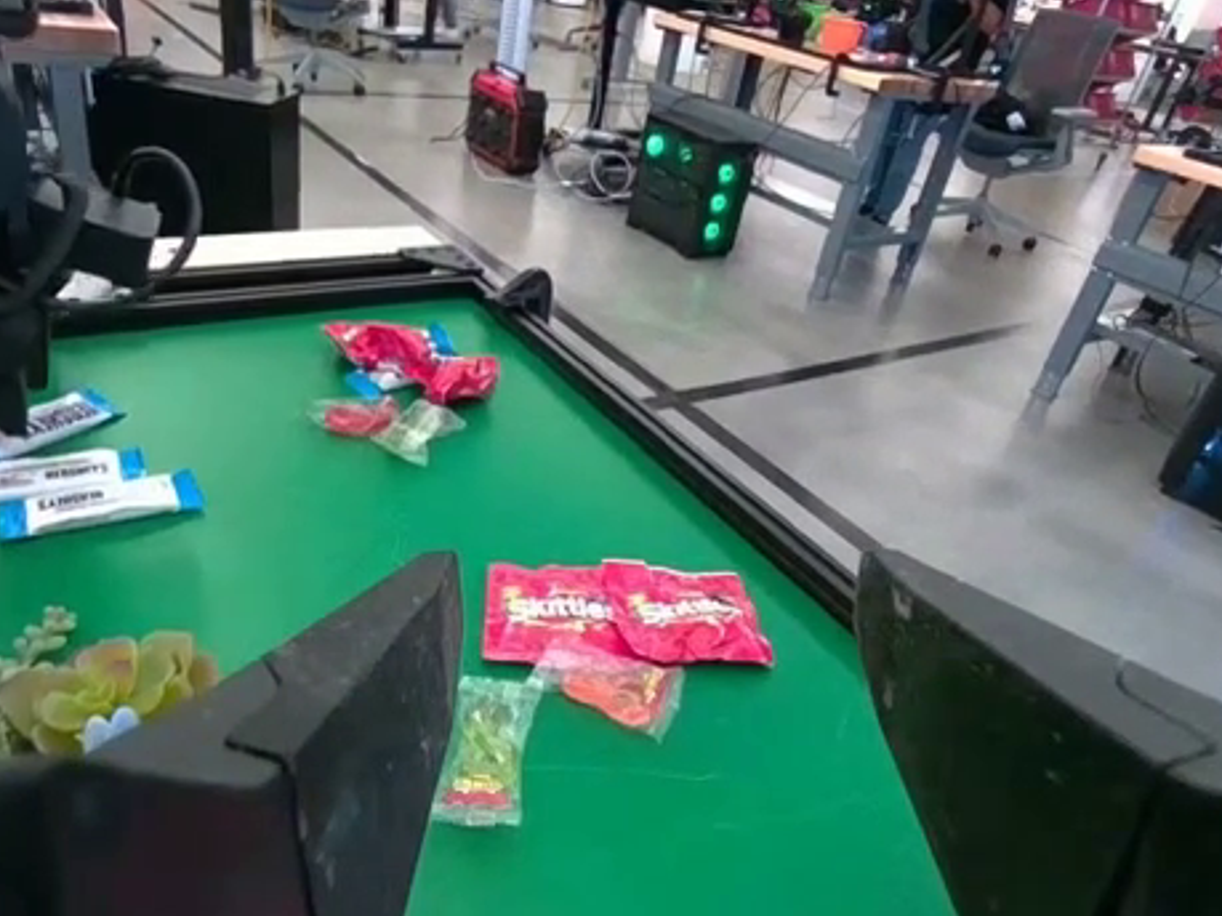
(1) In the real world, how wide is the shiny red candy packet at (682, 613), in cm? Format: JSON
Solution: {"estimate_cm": 7.9}
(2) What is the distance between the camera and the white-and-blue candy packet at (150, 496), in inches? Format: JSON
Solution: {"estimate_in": 18.7}
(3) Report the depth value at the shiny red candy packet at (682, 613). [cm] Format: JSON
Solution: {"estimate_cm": 45.5}
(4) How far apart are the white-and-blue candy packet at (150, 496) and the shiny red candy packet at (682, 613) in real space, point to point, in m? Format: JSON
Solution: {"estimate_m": 0.298}
